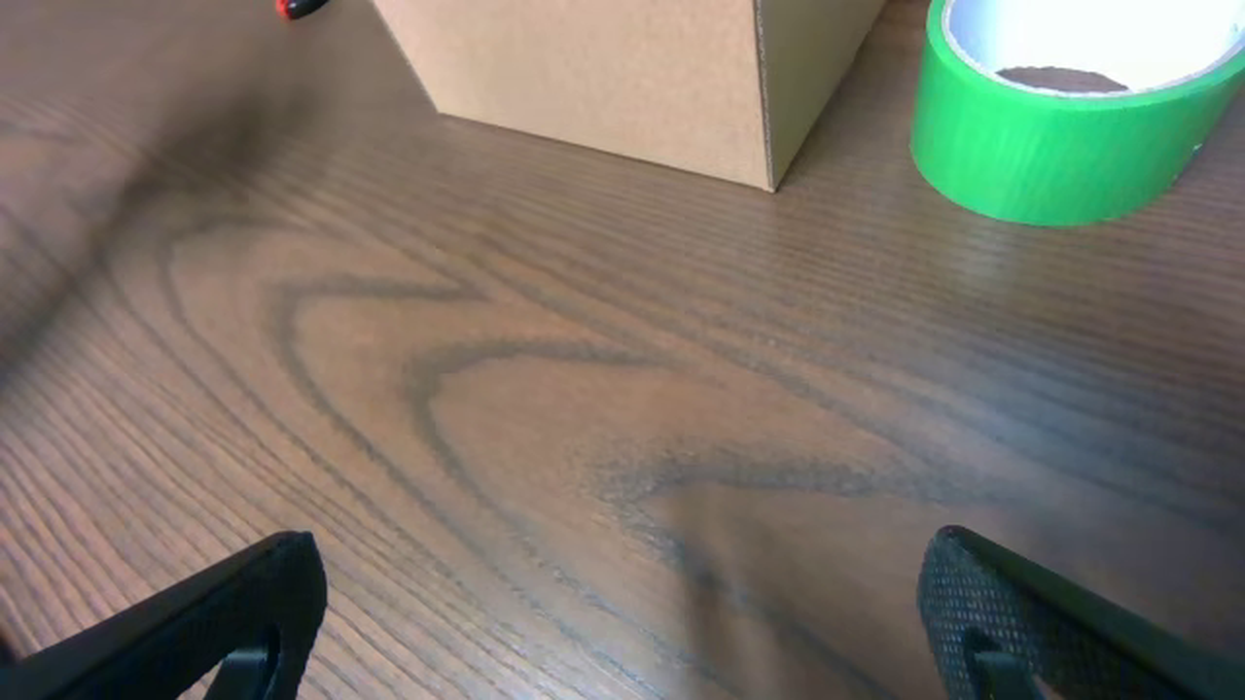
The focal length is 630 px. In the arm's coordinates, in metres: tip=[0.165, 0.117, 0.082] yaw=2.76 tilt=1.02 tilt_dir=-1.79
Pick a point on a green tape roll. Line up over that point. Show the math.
Green tape roll: at (1039, 156)
Going straight down, the gripper lands at: (709, 655)
Gap right in the image ≈ 0.116 m
Gap up in the image ≈ 0.130 m
Image right, in the arm's axes = (cos(yaw), sin(yaw)) = (cos(2.76), sin(2.76)) = (-0.928, 0.372)
Image up, in the arm's axes = (-sin(yaw), cos(yaw)) = (-0.372, -0.928)
Move = gap right * image right + gap up * image up = 0.116 * (-0.928, 0.372) + 0.130 * (-0.372, -0.928) = (-0.156, -0.077) m
Target = tip + move = (0.165, 0.117) + (-0.156, -0.077) = (0.009, 0.040) m
Length of the move = sqrt((-0.156)^2 + (-0.077)^2) = 0.174 m
Lined up before the move (within 0.02 m)? 0.174 >= 0.02, so no
